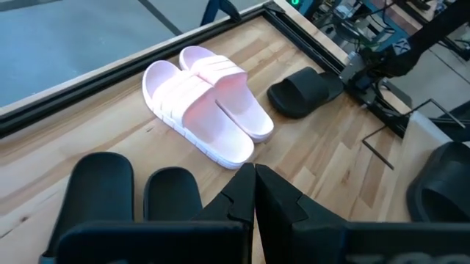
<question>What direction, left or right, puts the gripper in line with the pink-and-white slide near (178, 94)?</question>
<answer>left</answer>
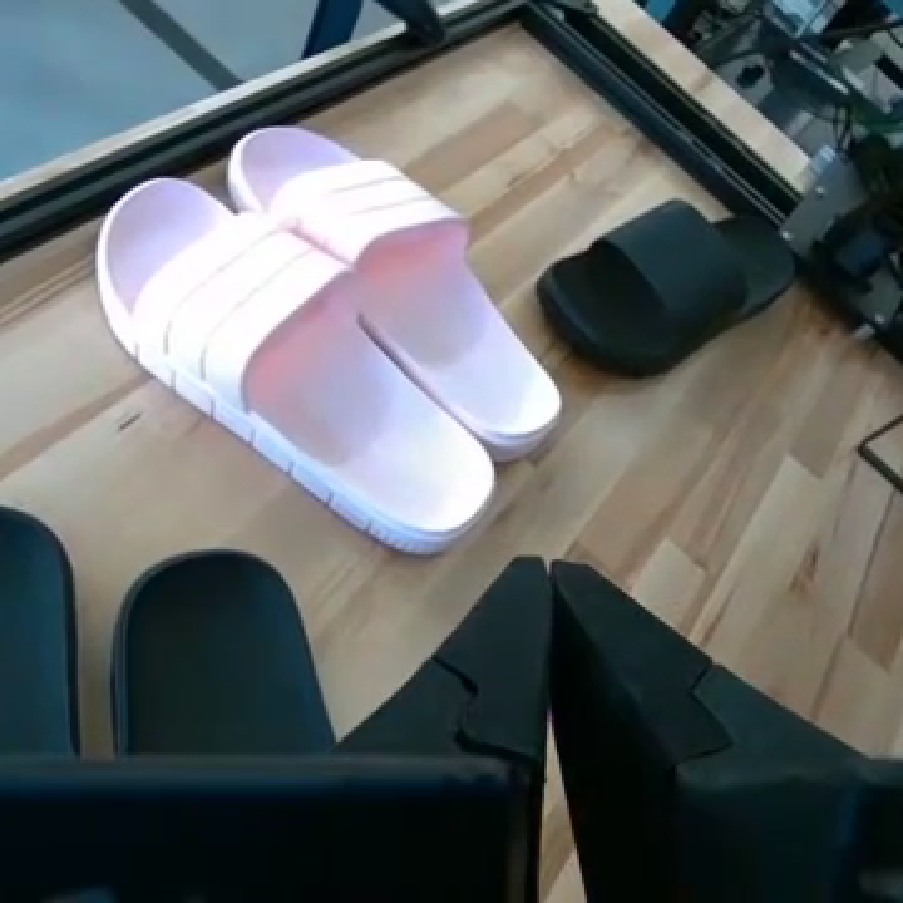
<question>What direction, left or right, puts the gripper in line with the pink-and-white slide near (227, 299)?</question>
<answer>left</answer>
